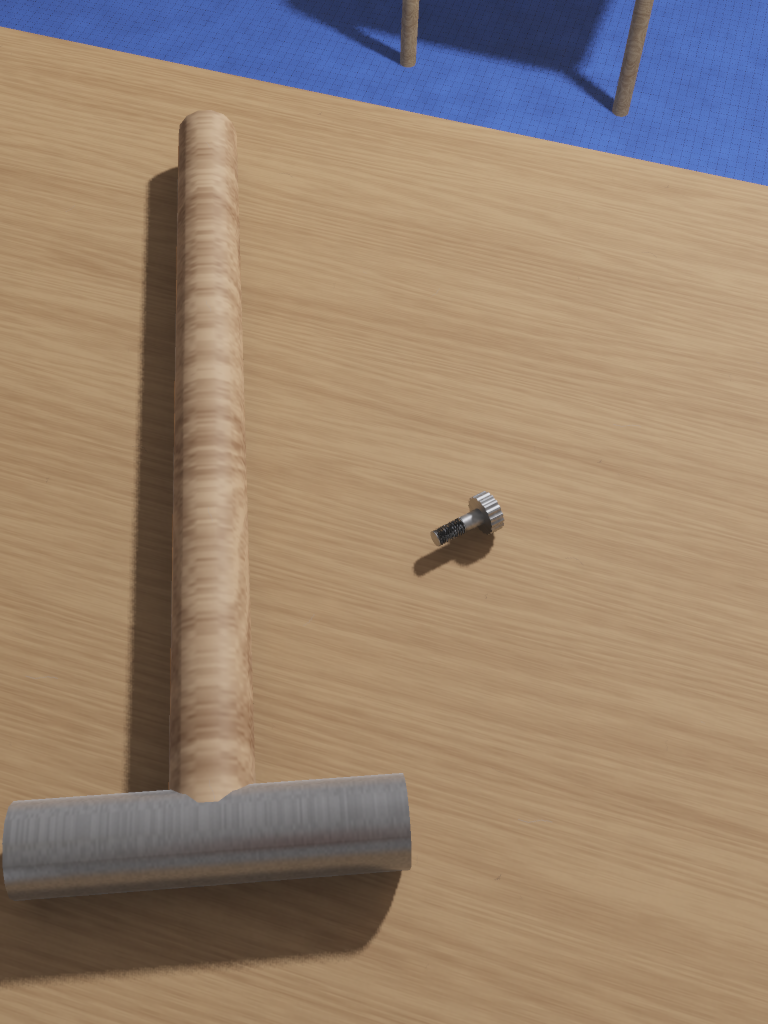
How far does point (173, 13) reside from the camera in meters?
2.18

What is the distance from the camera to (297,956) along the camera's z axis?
1.101 feet

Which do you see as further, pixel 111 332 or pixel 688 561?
pixel 111 332

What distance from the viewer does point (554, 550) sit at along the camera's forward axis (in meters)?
0.42

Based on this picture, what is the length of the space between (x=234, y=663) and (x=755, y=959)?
0.559 ft

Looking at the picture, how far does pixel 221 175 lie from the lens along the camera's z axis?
19.31 inches

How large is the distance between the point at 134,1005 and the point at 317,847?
0.07 m

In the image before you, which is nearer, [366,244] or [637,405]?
[637,405]

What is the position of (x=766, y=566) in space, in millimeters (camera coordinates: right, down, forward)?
(131, 19, 416)

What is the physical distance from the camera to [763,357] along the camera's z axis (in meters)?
0.47

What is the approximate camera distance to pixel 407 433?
44.6 cm

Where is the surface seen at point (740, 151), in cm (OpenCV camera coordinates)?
(58.9, -59.6, 200.0)

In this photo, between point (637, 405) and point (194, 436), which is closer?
point (194, 436)

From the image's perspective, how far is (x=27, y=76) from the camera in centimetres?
56.4

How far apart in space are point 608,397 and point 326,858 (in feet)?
0.70

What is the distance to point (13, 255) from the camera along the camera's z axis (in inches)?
19.45
